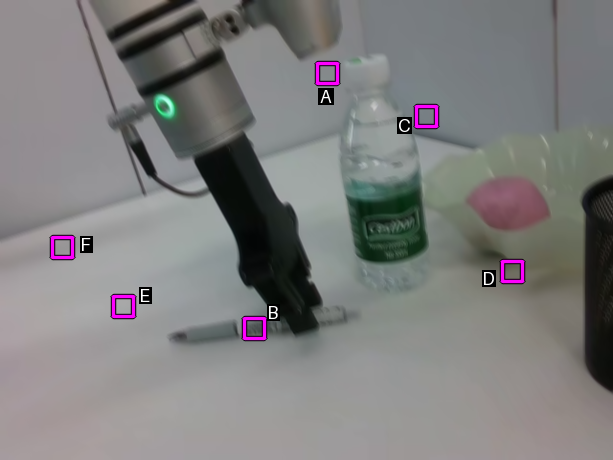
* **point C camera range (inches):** 33
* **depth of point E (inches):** 21
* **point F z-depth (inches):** 27
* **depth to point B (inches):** 18
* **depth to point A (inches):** 36
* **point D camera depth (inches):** 18
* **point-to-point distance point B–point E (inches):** 6
